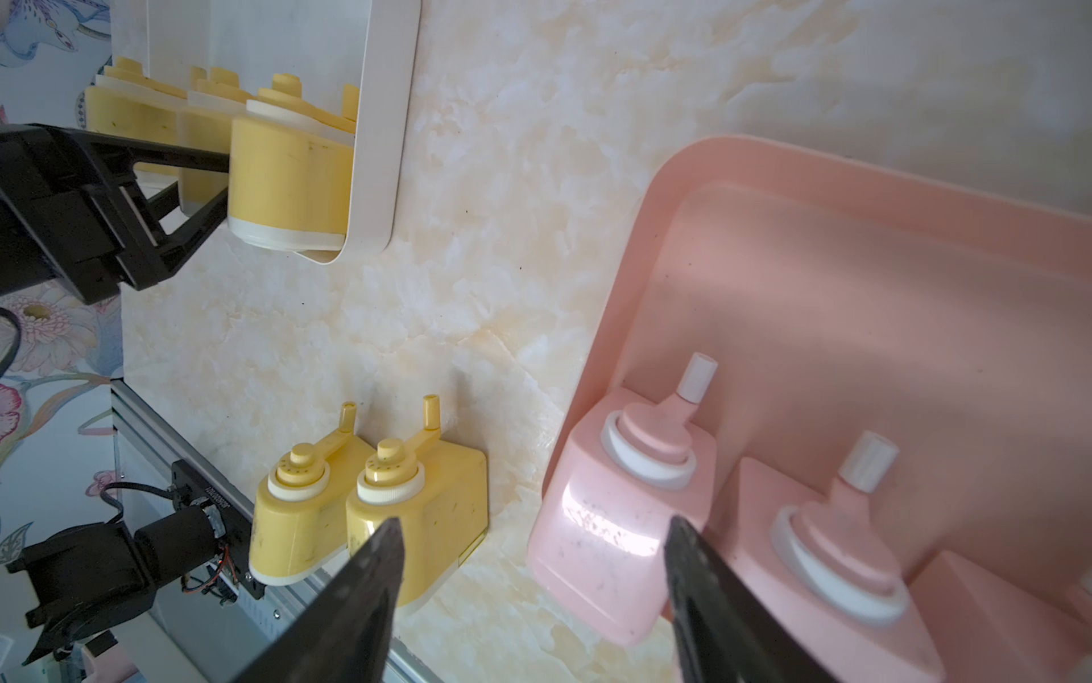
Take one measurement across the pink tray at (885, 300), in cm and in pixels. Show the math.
True size: about 12.1 cm
Edge pixels: (826, 485), (898, 173)
Apparent size = sqrt((898 - 826)^2 + (485 - 173)^2) = 320 px
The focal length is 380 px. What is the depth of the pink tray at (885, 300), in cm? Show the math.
Distance from the camera = focal length * true size / apparent size = 380 * 12.1 / 320 = 14.4 cm
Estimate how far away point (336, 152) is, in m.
0.221
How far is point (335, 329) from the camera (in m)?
0.314
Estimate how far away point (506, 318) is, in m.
0.238
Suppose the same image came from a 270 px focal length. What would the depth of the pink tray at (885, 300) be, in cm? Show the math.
Distance from the camera = focal length * true size / apparent size = 270 * 12.1 / 320 = 10.2 cm
